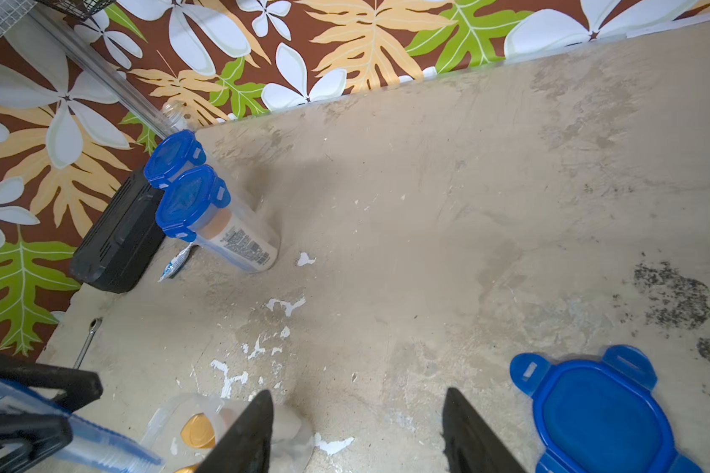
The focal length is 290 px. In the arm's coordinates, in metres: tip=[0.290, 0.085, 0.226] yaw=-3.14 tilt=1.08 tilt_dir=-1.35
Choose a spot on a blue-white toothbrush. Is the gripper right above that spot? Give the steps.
Blue-white toothbrush: at (101, 451)
Spot straight below the gripper: (443, 427)
Error right in the image ≈ -0.155 m
Error up in the image ≈ -0.016 m
Image right, in the arm's axes = (cos(yaw), sin(yaw)) = (cos(-3.14), sin(-3.14)) = (-1.000, -0.002)
Image up, in the arm's axes = (-sin(yaw), cos(yaw)) = (0.002, -1.000)
Move = error right · image right + error up · image up = -0.155 · (-1.000, -0.002) + (-0.016) · (0.002, -1.000) = (0.155, 0.016) m
New position = tip + move = (0.290, 0.085) + (0.155, 0.016) = (0.445, 0.101) m
Distance to move = √(0.155² + 0.016²) = 0.156 m
Lined up (within 0.02 m)? 0.156 ≥ 0.02, so no
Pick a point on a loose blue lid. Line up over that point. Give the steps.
Loose blue lid: at (601, 424)
Spot straight below the gripper: (443, 427)
Error right in the image ≈ 0.123 m
Error up in the image ≈ 0.002 m
Image right, in the arm's axes = (cos(yaw), sin(yaw)) = (cos(-3.14), sin(-3.14)) = (-1.000, -0.002)
Image up, in the arm's axes = (-sin(yaw), cos(yaw)) = (0.002, -1.000)
Move = error right · image right + error up · image up = 0.123 · (-1.000, -0.002) + 0.002 · (0.002, -1.000) = (-0.123, -0.002) m
New position = tip + move = (0.290, 0.085) + (-0.123, -0.002) = (0.167, 0.083) m
Distance to move = √((-0.123)² + (-0.002)²) = 0.123 m
Lined up before moving (within 0.02 m)? 0.123 ≥ 0.02, so no
